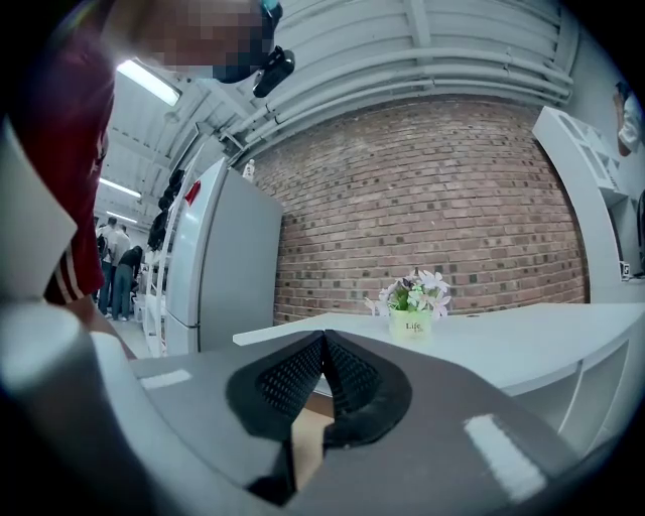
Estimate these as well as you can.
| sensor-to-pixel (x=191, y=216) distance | 629mm. |
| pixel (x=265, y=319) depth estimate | 863mm. |
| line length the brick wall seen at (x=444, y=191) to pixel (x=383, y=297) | 730mm. |
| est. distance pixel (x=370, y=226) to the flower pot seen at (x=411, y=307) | 579mm. |
